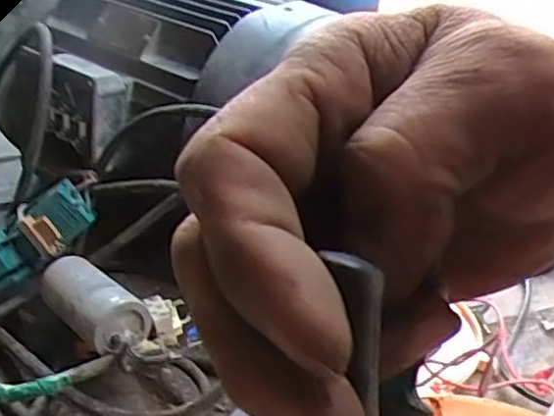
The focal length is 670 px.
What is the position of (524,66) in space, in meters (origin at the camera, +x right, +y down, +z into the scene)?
(0.049, -0.028, 0.131)

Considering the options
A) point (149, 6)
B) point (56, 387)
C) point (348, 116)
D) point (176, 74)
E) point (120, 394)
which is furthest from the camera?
point (149, 6)

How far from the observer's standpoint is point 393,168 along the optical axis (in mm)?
132

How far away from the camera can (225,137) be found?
132 mm

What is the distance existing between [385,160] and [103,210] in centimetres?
53.9

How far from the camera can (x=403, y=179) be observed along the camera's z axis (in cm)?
13.2

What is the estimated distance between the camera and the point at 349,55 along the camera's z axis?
0.147 metres

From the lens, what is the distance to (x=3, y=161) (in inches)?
36.36

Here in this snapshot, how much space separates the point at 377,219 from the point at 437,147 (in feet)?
0.062

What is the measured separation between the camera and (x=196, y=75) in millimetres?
629

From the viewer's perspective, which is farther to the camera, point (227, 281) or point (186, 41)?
point (186, 41)

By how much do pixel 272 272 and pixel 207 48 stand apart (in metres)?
0.555

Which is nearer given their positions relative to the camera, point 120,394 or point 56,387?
point 56,387

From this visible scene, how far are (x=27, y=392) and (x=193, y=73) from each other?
12.50 inches

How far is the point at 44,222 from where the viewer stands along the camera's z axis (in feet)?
1.921

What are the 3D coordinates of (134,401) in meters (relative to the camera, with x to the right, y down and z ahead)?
(-0.116, 0.158, 0.548)

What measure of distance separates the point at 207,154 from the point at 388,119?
3.8cm

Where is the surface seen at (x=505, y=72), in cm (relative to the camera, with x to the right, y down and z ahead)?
(4.5, -2.7, 13.1)

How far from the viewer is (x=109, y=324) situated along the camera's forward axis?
1.676ft

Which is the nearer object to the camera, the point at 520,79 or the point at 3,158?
the point at 520,79

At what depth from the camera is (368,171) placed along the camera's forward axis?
0.441 feet

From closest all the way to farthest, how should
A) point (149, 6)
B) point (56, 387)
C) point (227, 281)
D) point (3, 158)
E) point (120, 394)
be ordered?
1. point (227, 281)
2. point (56, 387)
3. point (120, 394)
4. point (149, 6)
5. point (3, 158)

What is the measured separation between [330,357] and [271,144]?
0.044m
